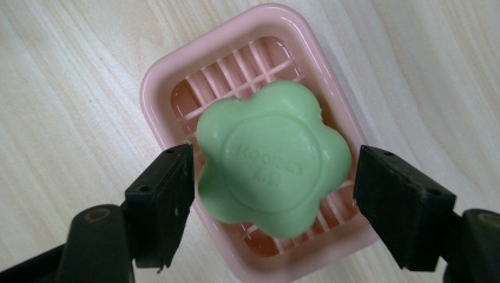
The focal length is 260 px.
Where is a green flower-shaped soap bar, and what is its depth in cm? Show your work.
Location: (278, 156)
Edges: (272, 84), (275, 236)
Apparent size = √((275 - 272)² + (236 - 84)²) = 152 px
Real size ≈ 6.0 cm
Depth = focal length · real size / apparent size = 260 · 6.0 / 152 = 10.3 cm
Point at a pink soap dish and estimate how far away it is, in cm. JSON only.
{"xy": [261, 50], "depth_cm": 12.4}
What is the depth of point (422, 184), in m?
0.068
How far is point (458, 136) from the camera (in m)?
0.143
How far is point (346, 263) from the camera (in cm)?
15.5
